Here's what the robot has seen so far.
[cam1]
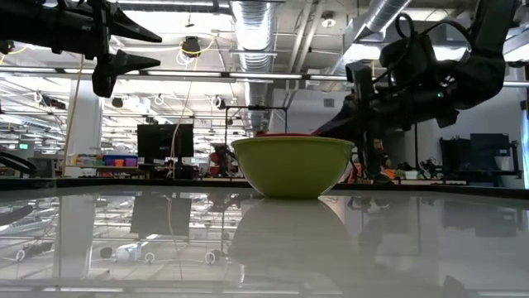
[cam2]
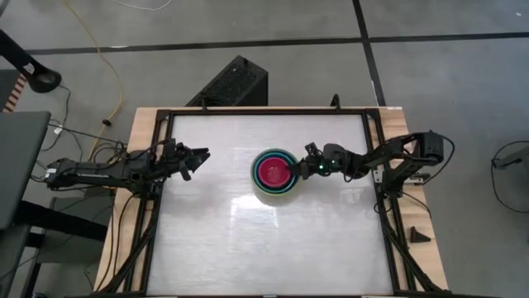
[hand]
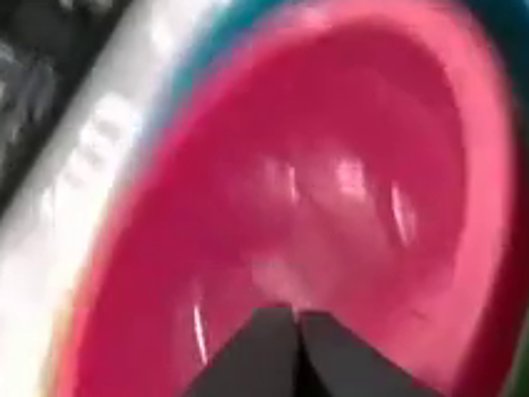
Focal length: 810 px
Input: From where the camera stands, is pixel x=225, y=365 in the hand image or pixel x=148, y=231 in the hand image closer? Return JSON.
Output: {"estimate": "pixel x=225, y=365 in the hand image"}
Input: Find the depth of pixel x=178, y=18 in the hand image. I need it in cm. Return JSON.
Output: {"estimate_cm": 53.3}
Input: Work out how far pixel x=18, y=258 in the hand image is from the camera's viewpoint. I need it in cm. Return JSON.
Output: {"estimate_cm": 56.0}
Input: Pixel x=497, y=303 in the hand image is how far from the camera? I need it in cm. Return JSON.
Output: {"estimate_cm": 10.0}
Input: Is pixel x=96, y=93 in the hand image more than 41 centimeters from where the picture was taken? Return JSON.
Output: {"estimate": true}
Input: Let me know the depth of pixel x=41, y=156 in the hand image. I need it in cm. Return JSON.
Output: {"estimate_cm": 62.0}
